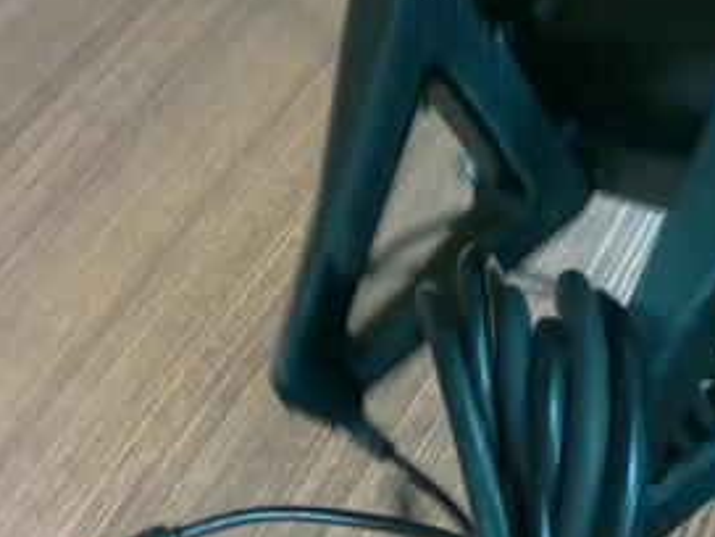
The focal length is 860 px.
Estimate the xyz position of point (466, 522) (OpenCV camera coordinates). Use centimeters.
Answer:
(4.4, 10.2, 33.5)

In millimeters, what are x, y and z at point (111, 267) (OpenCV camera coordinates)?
(-106, 0, 416)

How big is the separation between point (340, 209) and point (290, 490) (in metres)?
0.244

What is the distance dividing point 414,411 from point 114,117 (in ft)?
0.696

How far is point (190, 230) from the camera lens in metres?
0.419

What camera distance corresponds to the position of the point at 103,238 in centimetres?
42.3

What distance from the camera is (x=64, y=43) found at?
479mm

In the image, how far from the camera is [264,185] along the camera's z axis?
425mm

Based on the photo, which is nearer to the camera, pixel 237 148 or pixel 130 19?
pixel 237 148

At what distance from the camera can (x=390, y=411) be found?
1.197ft

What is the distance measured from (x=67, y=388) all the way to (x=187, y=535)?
0.086 meters

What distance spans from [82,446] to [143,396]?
30mm

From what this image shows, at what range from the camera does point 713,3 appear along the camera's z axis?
111 mm

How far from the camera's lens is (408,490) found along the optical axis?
34.8 cm

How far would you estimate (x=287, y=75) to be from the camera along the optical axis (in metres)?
0.453

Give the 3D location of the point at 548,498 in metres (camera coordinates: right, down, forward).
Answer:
(0.019, 0.023, 0.081)

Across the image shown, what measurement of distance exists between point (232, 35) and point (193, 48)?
0.068 feet

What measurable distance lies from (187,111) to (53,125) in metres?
0.063

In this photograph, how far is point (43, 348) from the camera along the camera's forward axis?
0.402 m
